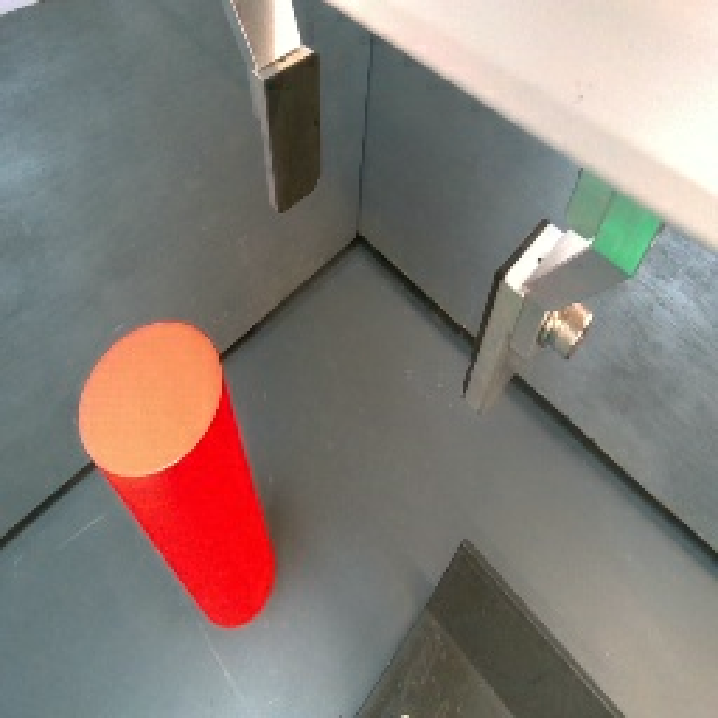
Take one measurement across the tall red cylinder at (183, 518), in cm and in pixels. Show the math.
Real span ≈ 14.2 cm
Edges: (131, 333), (213, 622)
Apparent span = √((213 − 131)² + (622 − 333)²) = 300 px
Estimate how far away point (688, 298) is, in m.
0.28
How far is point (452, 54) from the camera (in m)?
0.08
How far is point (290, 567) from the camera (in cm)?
27.7
